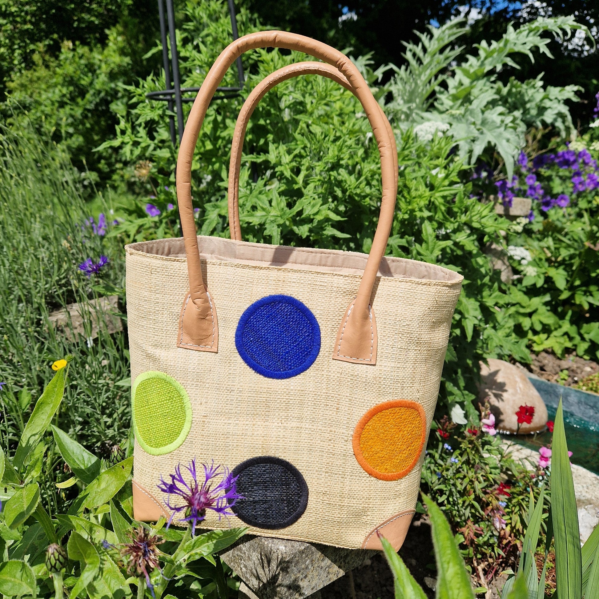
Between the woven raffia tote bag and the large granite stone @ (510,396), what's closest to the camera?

The woven raffia tote bag

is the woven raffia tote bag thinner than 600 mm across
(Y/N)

Y

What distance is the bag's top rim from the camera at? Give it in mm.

Around 584 mm

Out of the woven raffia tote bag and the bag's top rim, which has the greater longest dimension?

The woven raffia tote bag

